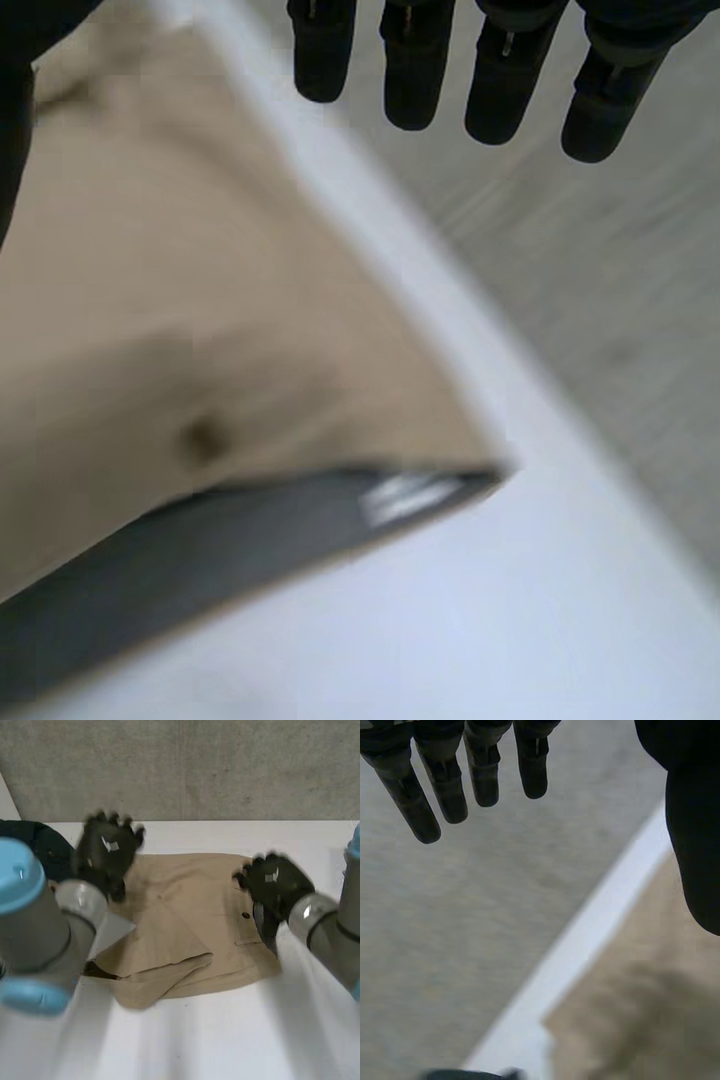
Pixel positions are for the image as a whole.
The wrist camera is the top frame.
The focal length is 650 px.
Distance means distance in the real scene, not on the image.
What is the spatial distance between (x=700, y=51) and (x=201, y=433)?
0.538 metres

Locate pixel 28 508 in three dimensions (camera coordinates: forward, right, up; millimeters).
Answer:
(201, -109, -49)

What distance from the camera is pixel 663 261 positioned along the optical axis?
0.597 m

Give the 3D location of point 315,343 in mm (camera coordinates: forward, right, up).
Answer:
(378, -26, 10)

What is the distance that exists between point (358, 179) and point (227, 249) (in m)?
0.313

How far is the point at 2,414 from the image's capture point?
215mm

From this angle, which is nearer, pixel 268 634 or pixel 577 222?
pixel 268 634

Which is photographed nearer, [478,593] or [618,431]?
[478,593]

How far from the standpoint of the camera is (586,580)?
447mm

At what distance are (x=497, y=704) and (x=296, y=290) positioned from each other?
24.9 centimetres

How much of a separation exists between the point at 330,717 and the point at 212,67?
0.530 meters

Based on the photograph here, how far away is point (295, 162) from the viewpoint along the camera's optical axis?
1.838 ft

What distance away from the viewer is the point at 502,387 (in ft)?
1.846

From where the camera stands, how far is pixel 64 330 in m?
0.258

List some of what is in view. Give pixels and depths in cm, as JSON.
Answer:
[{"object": "shorts", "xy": [152, 381], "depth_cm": 27.5}]

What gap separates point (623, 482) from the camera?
2.073 feet

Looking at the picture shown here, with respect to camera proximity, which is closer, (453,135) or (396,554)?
(396,554)

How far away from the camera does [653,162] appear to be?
590 millimetres
